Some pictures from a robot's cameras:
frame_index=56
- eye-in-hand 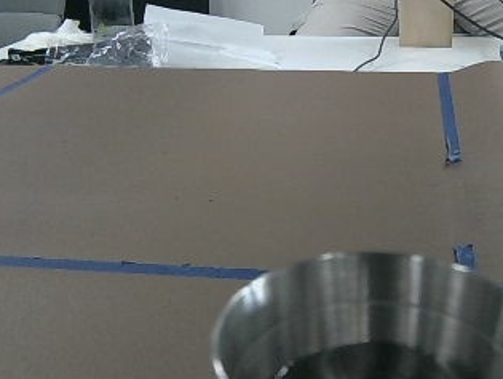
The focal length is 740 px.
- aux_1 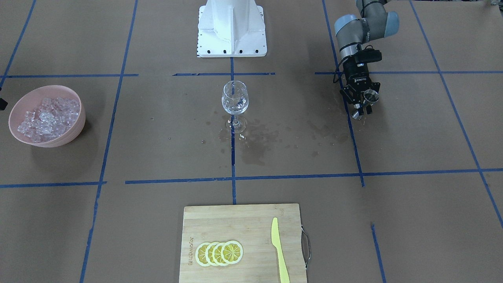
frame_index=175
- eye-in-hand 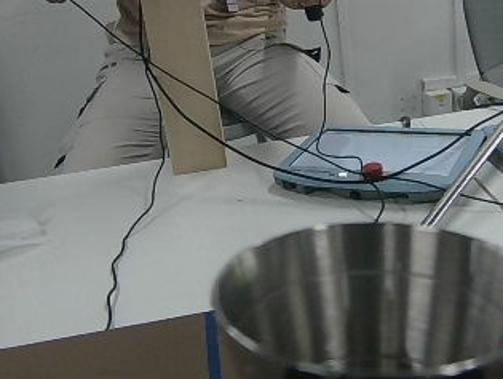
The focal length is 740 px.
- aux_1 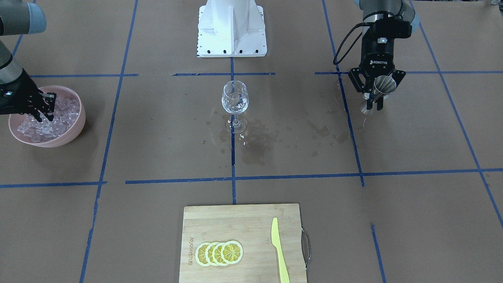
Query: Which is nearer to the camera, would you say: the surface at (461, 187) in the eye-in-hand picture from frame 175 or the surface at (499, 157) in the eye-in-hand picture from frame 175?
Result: the surface at (461, 187) in the eye-in-hand picture from frame 175
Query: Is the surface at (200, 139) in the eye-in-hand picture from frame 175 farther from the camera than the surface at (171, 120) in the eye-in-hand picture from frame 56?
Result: yes
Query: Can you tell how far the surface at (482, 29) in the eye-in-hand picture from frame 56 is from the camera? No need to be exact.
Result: 153 cm
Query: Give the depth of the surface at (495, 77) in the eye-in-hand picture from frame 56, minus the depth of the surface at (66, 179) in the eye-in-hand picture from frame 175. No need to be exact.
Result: -68 cm
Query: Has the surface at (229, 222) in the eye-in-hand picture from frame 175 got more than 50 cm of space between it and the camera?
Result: yes
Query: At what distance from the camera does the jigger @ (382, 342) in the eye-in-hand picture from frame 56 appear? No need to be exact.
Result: 12 cm
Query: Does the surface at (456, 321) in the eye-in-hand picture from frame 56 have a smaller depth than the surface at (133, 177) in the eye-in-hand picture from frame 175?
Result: yes
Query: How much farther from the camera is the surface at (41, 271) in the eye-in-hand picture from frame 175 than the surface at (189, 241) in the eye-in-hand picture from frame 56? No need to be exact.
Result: 65 cm
